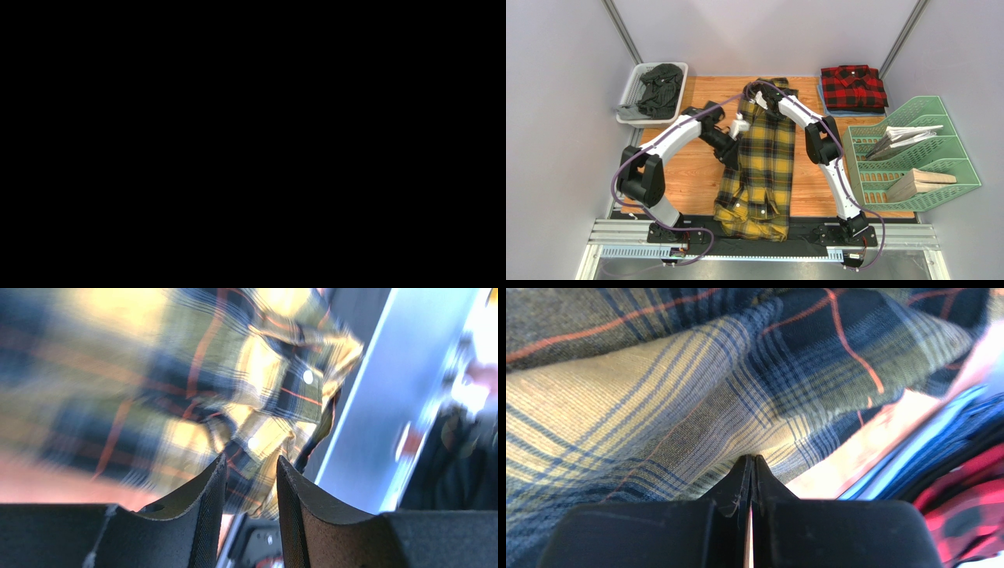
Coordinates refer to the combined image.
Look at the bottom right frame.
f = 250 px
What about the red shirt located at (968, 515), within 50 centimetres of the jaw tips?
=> Yes
